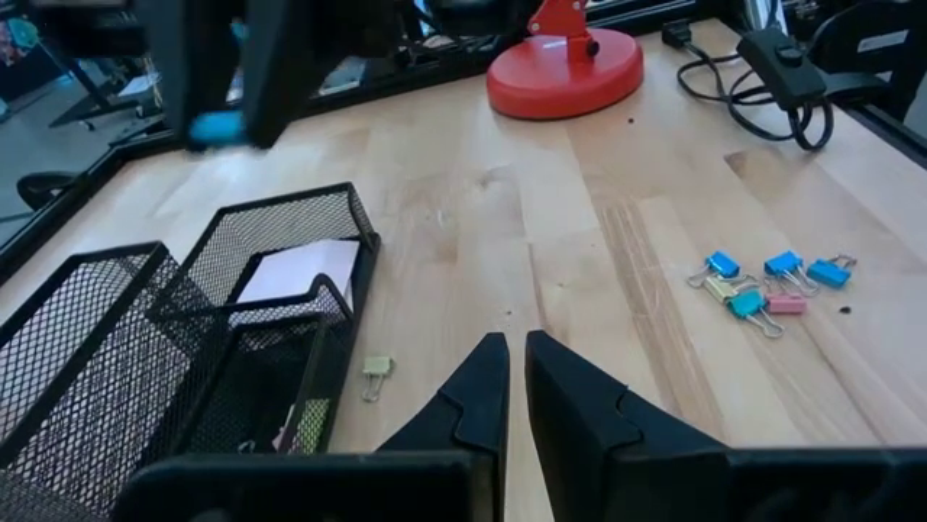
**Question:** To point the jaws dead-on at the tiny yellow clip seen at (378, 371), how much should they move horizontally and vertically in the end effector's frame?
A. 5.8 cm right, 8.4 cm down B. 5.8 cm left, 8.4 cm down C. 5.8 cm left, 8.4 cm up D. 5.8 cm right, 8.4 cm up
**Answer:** B.

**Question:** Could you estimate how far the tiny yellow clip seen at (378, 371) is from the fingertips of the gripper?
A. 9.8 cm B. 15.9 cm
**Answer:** B.

